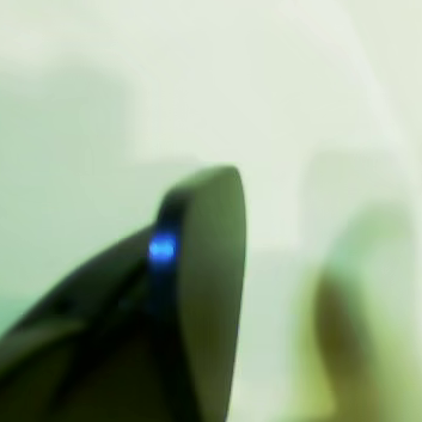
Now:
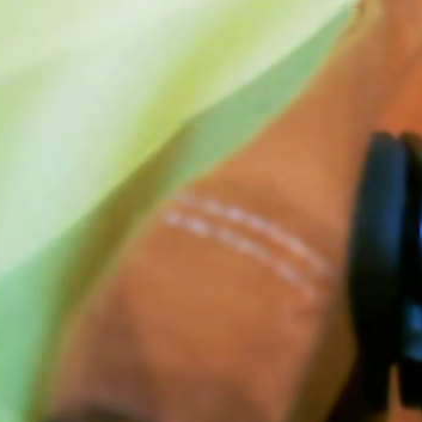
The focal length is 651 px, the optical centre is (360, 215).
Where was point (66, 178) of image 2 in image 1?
out of view
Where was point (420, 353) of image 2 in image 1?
on the gripper
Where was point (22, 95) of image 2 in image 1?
out of view
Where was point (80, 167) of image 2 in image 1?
out of view
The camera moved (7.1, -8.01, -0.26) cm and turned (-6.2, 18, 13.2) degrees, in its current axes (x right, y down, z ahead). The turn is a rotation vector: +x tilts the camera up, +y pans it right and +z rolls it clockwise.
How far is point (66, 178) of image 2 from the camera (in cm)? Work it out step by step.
Match in image 1: out of view, so can't triangulate
Estimated depth ≈ 17.0 cm
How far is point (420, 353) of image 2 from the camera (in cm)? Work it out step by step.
Match in image 1: it moves with the camera, so can't triangulate
Estimated depth ≈ 10.1 cm
